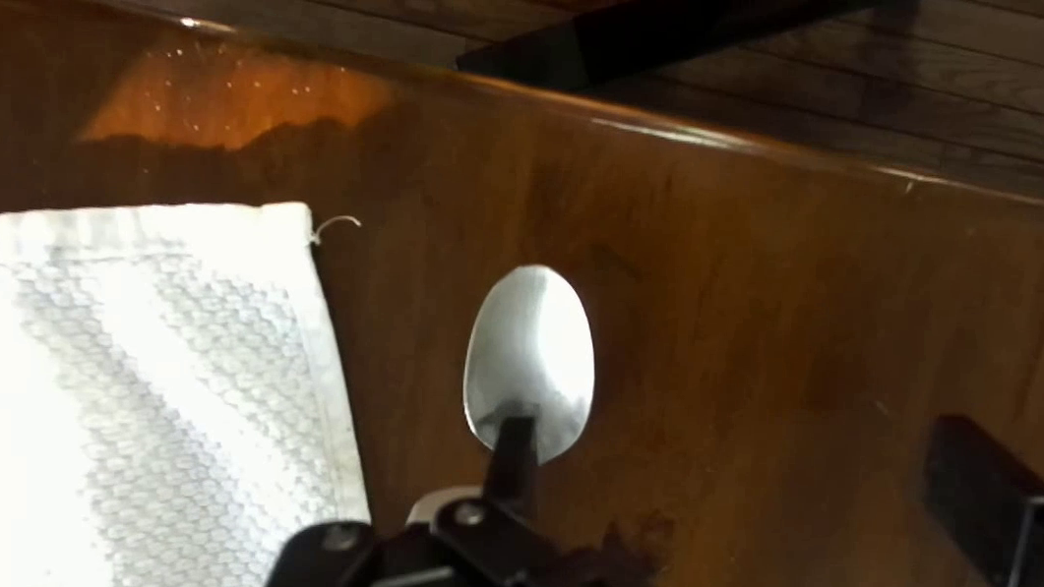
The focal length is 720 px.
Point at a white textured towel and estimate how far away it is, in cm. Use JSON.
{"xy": [151, 412], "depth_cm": 19.1}
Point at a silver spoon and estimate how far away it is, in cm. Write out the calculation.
Location: (530, 344)
Edges: (467, 355), (594, 371)
Size in the image = √((594 - 467)² + (371 - 355)²) = 128 px
Actual size ≈ 3.4 cm
Depth = focal length · actual size / size in the image = 720 · 3.4 / 128 = 19.1 cm
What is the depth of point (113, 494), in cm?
19.2
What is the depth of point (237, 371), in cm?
19.0
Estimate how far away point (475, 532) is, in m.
0.111
